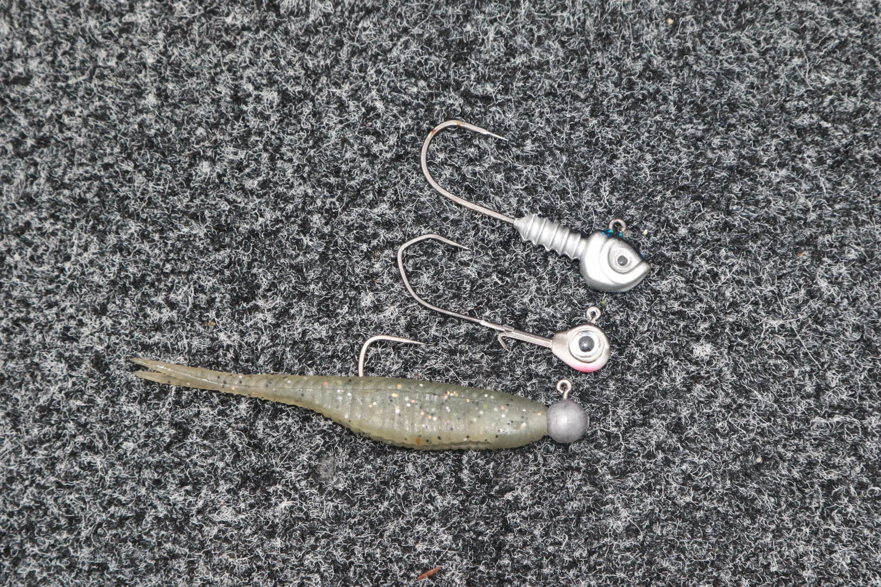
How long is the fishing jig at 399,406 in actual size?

99 mm

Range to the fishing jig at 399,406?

167 mm

